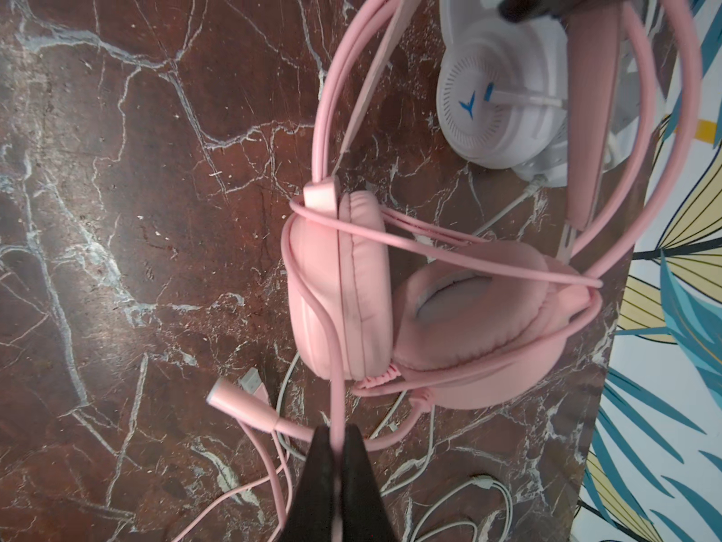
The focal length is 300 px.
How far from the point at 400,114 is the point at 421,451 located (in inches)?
13.93

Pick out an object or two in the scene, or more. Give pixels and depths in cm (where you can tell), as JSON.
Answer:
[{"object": "white headset", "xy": [490, 107], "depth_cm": 20.8}, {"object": "pink headset", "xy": [425, 319]}, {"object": "pink cable", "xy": [334, 357]}]

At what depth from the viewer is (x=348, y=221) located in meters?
0.148

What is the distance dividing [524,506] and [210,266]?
57.7cm

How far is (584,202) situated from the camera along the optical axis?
0.174 meters

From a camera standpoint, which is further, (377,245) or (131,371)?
(131,371)

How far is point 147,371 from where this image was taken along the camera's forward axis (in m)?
0.237

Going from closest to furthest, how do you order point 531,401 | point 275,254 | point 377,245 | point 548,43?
point 377,245, point 548,43, point 275,254, point 531,401

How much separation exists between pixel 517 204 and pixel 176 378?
363mm

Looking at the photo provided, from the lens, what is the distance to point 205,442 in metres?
0.274

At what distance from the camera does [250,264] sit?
0.804 feet

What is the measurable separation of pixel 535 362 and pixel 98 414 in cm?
31.5

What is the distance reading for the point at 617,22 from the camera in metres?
0.130

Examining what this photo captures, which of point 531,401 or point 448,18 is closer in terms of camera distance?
point 448,18

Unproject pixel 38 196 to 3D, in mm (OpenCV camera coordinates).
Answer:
(-213, -46, 181)

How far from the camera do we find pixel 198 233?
0.224 m

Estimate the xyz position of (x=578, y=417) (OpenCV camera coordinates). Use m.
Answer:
(0.320, 0.203, 0.489)

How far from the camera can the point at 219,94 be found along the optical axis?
8.06 inches
